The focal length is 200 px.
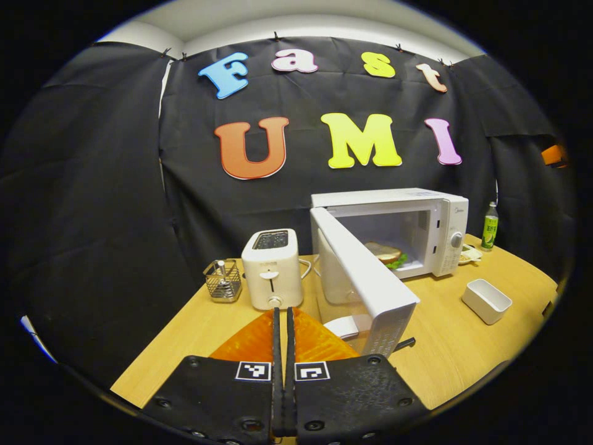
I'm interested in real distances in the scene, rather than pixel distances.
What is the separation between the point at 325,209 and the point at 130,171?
677mm

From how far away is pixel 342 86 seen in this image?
0.67m

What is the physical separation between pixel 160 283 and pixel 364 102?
1.21m

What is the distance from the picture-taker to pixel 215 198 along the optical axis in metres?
0.71

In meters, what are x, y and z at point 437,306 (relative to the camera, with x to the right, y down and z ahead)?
(0.305, 0.202, 0.308)

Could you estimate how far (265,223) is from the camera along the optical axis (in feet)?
2.47

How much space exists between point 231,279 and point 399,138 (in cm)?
89.3

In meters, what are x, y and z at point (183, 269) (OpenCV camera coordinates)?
(-0.480, 0.224, 0.718)

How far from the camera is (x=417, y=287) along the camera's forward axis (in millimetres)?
394

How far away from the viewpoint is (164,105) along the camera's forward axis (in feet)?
1.92

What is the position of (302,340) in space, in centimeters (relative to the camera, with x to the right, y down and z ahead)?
(0.4, 7.4, 9.1)

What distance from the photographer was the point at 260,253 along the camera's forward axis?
0.38 metres

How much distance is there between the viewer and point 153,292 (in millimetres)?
564

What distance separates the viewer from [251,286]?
38.1 centimetres

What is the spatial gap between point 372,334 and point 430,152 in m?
0.95

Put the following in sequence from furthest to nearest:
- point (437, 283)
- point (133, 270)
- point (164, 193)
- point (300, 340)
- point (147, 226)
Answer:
point (164, 193) → point (147, 226) → point (133, 270) → point (437, 283) → point (300, 340)

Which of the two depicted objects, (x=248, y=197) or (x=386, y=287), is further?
(x=248, y=197)

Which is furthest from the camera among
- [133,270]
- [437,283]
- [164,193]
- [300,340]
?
[164,193]

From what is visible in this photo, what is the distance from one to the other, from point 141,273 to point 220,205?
433 mm

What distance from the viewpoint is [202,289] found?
1.553 feet

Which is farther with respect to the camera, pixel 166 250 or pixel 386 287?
pixel 166 250

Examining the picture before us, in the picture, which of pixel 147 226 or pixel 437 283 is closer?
pixel 437 283

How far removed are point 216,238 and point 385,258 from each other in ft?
2.08
